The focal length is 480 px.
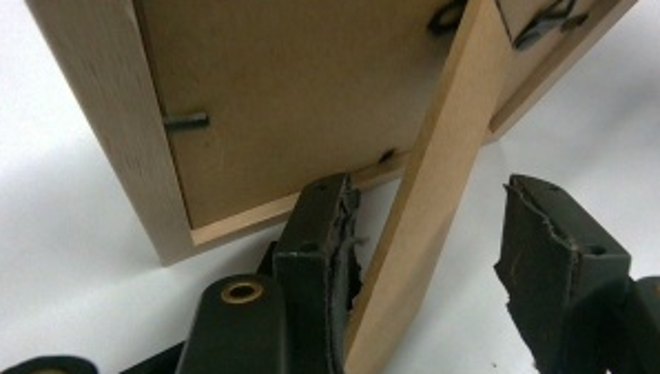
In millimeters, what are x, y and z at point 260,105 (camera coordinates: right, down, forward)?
(-13, -16, 97)

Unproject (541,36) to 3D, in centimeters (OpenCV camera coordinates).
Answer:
(5.7, -4.1, 12.6)

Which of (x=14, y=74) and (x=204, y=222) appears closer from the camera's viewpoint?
(x=204, y=222)

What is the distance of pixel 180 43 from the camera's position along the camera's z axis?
75 mm

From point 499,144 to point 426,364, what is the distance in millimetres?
85

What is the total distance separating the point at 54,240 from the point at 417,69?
0.347 feet

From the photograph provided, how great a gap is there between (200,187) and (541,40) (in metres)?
0.10

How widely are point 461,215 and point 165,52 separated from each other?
4.20 inches

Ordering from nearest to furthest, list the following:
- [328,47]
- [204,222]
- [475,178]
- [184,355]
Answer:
[184,355], [328,47], [204,222], [475,178]

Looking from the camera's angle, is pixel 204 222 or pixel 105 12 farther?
pixel 204 222

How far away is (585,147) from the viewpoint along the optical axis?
17.4cm

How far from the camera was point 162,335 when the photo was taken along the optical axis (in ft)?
0.41

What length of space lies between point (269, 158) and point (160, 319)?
51mm

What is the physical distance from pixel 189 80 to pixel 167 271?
0.07 metres

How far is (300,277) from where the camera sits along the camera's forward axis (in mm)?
73

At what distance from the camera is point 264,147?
4.22 inches

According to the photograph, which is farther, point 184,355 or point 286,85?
point 286,85

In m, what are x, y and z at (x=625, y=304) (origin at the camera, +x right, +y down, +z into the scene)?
(0.044, 0.017, 0.066)

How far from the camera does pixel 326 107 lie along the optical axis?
0.11 metres

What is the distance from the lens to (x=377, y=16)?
0.09 meters

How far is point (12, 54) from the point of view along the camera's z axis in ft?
0.56

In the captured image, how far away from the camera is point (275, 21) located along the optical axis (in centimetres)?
8.0

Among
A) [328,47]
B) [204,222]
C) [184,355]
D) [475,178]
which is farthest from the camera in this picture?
[475,178]
